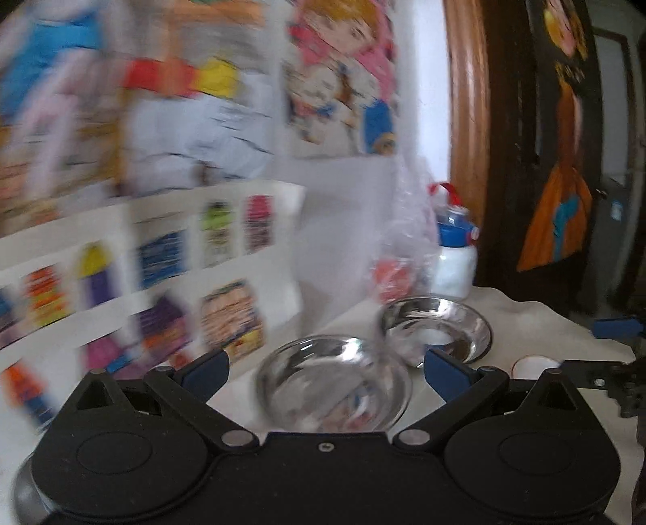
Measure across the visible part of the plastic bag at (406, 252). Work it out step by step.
True size ~ 17.9 cm
Edge pixels: (395, 300), (422, 183)
Apparent size = sqrt((422 - 395)**2 + (300 - 183)**2) = 120 px
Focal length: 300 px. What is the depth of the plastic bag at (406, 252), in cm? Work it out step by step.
Depth = focal length * true size / apparent size = 300 * 17.9 / 120 = 44.8 cm
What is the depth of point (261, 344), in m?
0.354
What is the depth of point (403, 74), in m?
0.432
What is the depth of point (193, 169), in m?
0.242
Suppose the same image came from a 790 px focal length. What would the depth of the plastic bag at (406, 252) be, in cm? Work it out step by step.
Depth = focal length * true size / apparent size = 790 * 17.9 / 120 = 117.8 cm
